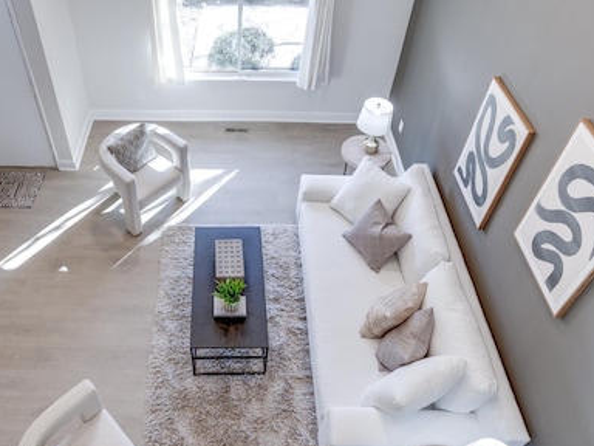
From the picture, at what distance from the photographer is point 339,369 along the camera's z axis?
2984mm

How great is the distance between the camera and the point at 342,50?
16.6ft

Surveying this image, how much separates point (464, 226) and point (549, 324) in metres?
1.07

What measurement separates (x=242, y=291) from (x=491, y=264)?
1.60 m

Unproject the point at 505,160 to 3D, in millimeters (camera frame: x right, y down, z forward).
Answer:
(1206, -390, 2883)

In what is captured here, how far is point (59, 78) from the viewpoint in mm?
4042

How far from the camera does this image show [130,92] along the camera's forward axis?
508cm

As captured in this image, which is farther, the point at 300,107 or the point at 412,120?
the point at 300,107

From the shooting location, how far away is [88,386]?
95.7 inches

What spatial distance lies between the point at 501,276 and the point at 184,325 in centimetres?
219

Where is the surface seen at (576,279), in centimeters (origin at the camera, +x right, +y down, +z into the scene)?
(123, 24, 230)

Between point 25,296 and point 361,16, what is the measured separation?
431cm

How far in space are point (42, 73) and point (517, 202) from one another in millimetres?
3977

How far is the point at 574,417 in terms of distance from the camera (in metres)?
2.35

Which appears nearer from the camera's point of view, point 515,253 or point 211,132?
point 515,253

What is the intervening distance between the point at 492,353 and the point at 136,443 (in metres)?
2.23

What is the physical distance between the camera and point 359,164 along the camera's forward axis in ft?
13.1

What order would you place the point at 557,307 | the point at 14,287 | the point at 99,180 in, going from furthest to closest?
the point at 99,180, the point at 14,287, the point at 557,307

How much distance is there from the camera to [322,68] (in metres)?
5.07

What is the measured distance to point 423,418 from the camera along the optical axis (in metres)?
2.75

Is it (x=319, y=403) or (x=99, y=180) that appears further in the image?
(x=99, y=180)

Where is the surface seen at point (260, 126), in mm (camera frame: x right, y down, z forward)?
(-476, -1223, 5500)

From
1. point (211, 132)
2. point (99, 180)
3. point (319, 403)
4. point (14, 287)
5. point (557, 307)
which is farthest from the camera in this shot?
point (211, 132)
